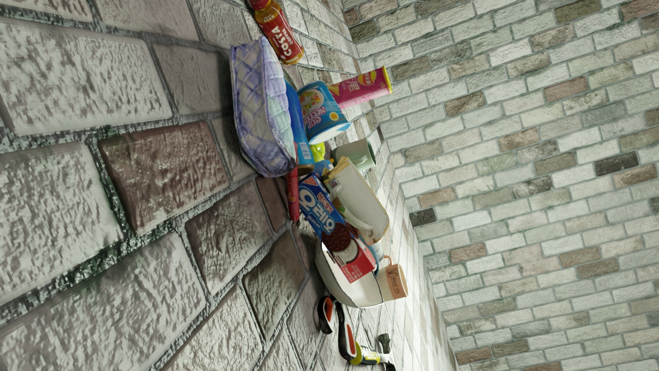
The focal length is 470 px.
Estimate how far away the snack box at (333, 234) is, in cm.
86.1
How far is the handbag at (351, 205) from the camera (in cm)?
88.0
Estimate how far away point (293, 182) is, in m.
0.790
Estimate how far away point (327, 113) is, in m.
0.940
